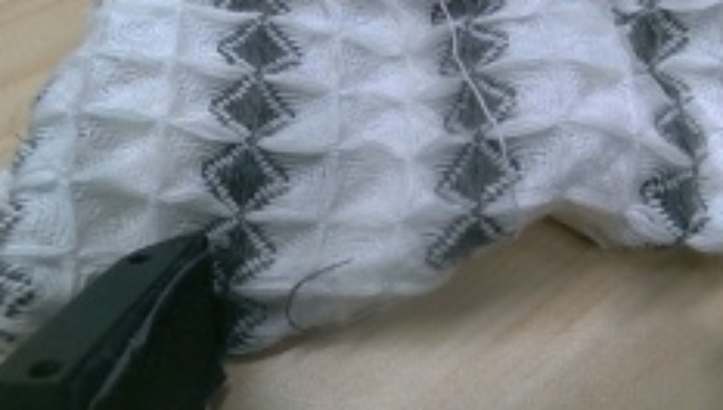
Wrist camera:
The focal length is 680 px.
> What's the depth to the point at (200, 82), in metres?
Roughly 0.105 m
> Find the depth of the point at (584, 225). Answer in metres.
Roughly 0.105 m
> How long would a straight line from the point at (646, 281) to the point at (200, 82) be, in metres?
Roughly 0.078 m
